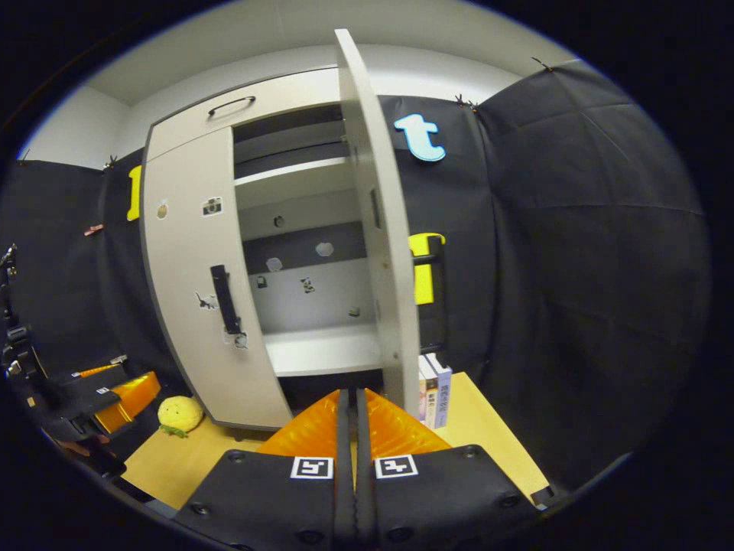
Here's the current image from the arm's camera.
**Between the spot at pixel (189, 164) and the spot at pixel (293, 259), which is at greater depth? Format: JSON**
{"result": "spot at pixel (293, 259)"}

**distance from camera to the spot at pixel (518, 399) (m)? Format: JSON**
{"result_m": 0.849}

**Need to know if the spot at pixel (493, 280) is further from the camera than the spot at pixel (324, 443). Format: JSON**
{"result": true}

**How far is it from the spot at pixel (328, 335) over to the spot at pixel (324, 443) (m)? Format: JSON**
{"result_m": 0.610}

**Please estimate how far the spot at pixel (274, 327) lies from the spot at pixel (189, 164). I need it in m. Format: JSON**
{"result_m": 0.604}

